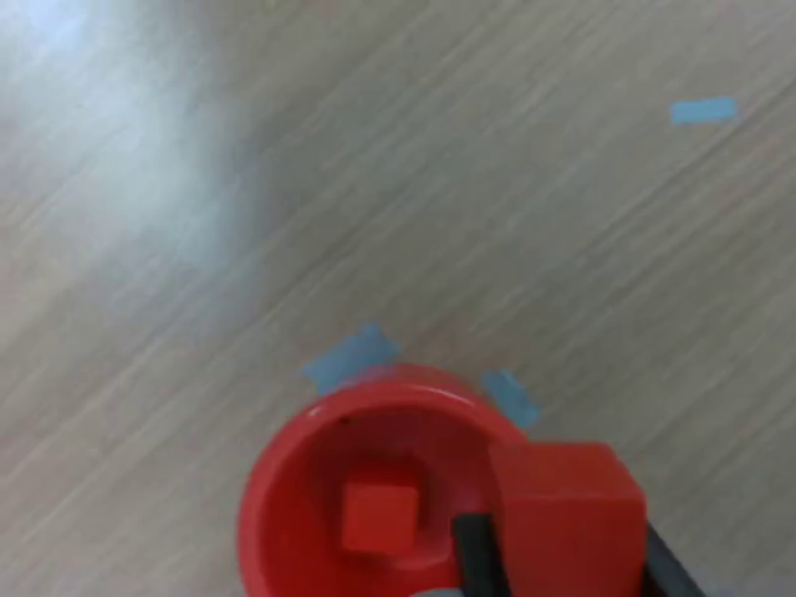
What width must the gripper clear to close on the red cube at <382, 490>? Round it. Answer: around 1 in
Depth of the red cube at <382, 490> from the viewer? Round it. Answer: around 10 in
